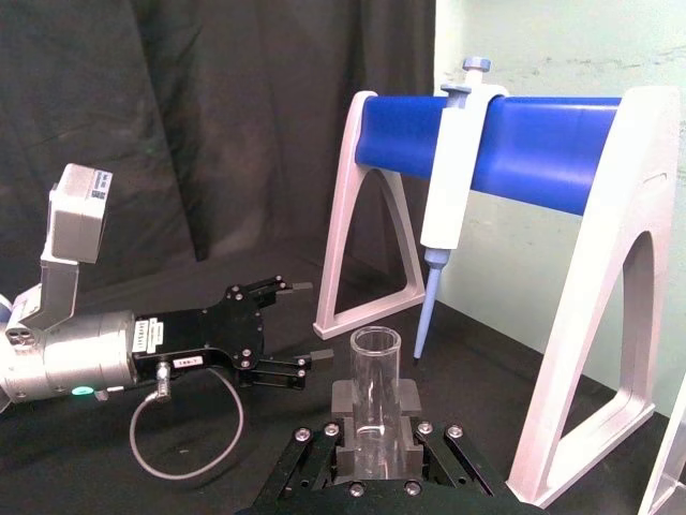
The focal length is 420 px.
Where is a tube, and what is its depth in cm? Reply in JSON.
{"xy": [375, 346], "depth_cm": 14.6}
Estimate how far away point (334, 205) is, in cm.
47.5
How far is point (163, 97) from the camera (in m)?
0.633
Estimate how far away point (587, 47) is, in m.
0.590
